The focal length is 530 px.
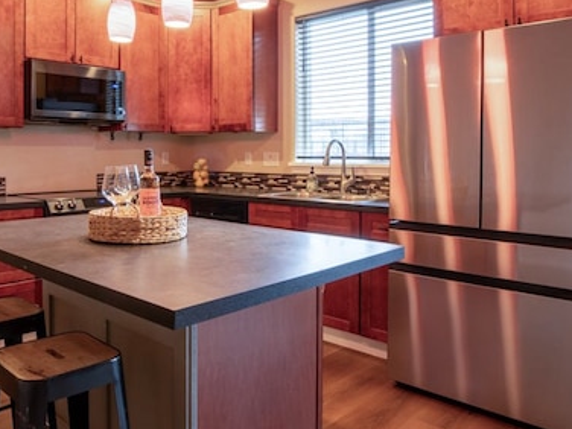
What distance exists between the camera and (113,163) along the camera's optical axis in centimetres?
437

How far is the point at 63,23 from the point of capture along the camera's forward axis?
3.60 m

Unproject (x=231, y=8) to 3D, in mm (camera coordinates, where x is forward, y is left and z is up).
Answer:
(4155, 440, 1679)

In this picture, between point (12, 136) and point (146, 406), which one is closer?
point (146, 406)

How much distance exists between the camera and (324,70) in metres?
4.08

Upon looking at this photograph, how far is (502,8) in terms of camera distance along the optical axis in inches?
110

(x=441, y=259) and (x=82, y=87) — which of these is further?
(x=82, y=87)

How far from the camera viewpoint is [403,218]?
9.15 ft

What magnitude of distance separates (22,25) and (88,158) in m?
1.20

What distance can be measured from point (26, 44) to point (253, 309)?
2.79 metres

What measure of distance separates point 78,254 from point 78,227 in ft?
1.84

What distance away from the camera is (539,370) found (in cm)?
246

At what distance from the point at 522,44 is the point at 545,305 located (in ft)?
3.76

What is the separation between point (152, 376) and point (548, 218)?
1.77m

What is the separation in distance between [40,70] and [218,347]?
272 cm

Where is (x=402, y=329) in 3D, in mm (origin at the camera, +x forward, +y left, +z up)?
(2858, -598, -584)

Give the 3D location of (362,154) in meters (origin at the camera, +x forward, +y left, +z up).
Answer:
(3.92, -0.56, 0.45)

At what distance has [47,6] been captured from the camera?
11.5 feet

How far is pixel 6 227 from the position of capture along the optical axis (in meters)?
2.06

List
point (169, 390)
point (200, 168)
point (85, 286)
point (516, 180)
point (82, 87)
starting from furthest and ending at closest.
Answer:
point (200, 168)
point (82, 87)
point (516, 180)
point (169, 390)
point (85, 286)

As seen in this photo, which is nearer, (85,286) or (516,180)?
(85,286)

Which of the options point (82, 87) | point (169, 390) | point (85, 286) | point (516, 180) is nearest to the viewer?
point (85, 286)

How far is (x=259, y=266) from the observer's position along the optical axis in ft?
4.72
